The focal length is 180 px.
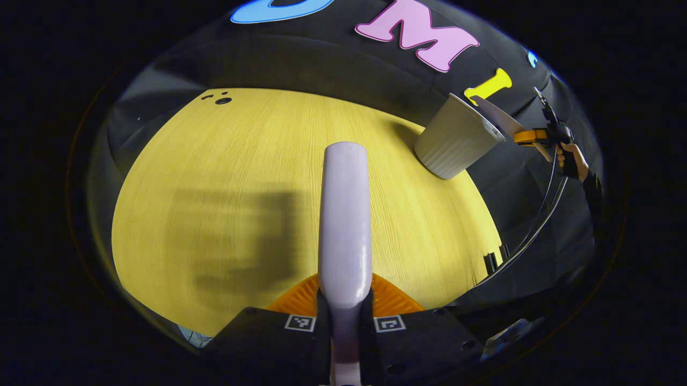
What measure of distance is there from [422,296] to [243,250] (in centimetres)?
30.3

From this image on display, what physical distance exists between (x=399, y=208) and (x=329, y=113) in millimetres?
372

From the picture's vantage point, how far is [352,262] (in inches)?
3.98

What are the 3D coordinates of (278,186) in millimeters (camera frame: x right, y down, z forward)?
(-107, -17, 271)

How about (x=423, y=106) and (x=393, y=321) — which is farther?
(x=423, y=106)

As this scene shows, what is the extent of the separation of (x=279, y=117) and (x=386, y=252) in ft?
1.413

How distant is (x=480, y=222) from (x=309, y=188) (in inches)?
21.70

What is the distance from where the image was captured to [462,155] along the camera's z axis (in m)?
0.370

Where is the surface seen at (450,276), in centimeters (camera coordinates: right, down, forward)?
(22.9, 19.7, 27.6)

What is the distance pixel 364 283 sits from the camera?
0.096 m

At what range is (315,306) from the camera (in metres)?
0.081

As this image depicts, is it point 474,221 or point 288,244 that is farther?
point 474,221

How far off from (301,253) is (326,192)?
0.144 meters

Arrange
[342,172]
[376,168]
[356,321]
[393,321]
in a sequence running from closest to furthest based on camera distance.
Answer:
[393,321] < [356,321] < [342,172] < [376,168]

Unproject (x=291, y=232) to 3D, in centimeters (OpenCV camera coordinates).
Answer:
(-7.4, 6.1, 23.5)

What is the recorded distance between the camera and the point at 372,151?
0.421 meters

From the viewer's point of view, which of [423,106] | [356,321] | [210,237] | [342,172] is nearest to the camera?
[356,321]

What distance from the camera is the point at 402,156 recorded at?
1.509 ft

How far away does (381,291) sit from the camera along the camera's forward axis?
98 millimetres

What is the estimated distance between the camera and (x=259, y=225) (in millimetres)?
224

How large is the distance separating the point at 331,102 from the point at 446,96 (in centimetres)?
46.6

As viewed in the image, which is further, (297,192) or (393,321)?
(297,192)

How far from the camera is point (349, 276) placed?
0.317 ft
